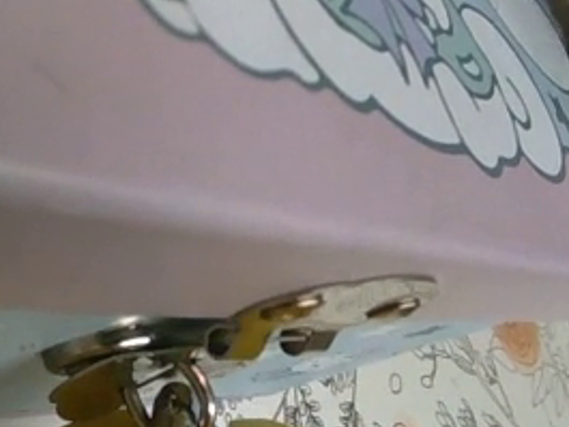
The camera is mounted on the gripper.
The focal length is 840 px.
[request] Compute the depth of the padlock at pixel [179, 415] in camera coordinates. I need it in inches.
[reply] 3.4 in
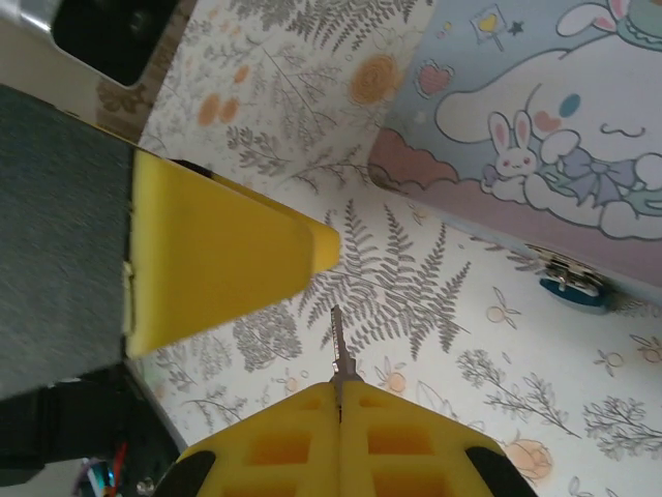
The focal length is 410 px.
[request] Compute the depth of the spot at pixel [429, 114] in camera coordinates. I need it in inches.
[reply] 6.5 in
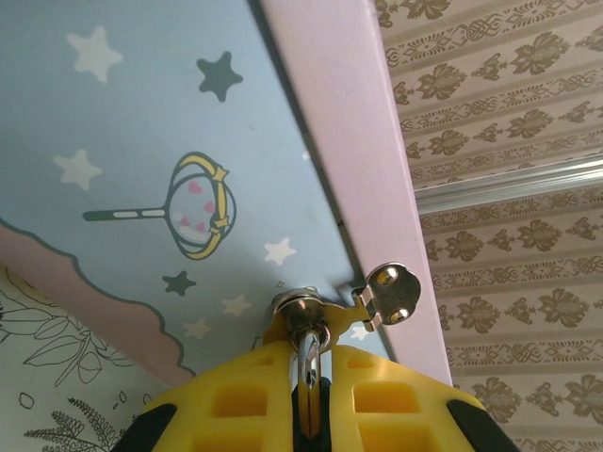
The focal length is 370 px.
[request] Compute the depth of the round metal hasp plate at pixel [392, 292] in camera coordinates. I need it in inches.
[reply] 3.3 in
